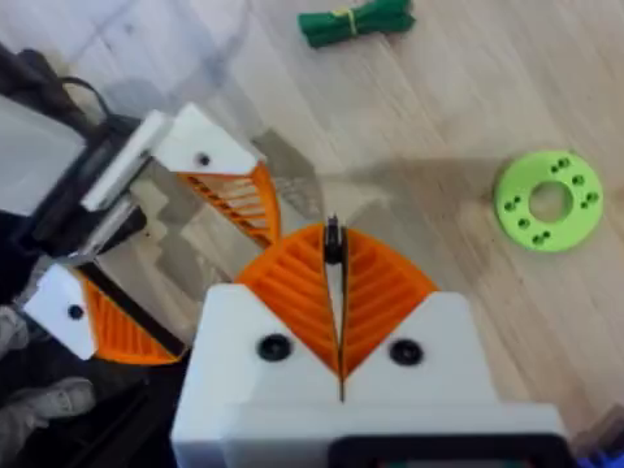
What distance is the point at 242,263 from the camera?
474 mm

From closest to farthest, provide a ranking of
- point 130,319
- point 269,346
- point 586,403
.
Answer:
point 269,346, point 130,319, point 586,403

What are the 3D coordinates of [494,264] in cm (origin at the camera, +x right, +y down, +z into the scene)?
(17.1, 2.9, 43.7)

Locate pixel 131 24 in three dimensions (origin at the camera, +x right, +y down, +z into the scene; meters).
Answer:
(-0.169, -0.198, 0.452)

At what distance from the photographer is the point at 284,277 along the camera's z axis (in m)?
0.173

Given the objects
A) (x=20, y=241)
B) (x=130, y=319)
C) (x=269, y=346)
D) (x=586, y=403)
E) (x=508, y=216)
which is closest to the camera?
(x=269, y=346)

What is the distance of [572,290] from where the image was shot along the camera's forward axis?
1.414ft

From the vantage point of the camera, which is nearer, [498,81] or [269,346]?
[269,346]

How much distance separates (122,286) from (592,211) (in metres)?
0.450

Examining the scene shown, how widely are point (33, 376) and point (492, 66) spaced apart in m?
1.686

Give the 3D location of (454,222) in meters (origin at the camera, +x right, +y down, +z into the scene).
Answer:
(0.133, -0.010, 0.437)

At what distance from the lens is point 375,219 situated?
1.468 ft

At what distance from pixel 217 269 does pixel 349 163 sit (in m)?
0.168

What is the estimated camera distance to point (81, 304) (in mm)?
308

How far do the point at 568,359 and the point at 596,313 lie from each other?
5.0cm

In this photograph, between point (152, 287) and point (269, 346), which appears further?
point (152, 287)

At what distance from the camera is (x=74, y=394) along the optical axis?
1.542 meters

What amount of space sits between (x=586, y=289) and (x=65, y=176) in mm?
430

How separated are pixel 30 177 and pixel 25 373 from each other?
159.7cm

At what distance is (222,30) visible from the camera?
0.441 metres

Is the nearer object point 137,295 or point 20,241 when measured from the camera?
point 20,241

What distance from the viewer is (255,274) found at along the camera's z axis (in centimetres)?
17.2

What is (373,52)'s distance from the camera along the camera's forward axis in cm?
42.4
